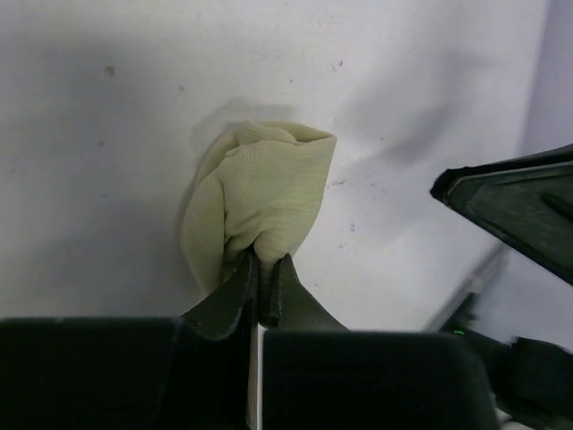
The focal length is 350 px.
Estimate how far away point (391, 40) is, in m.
0.222
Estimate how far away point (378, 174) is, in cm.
24.8
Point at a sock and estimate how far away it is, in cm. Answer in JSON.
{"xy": [260, 193], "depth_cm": 13.3}
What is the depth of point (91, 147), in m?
0.112
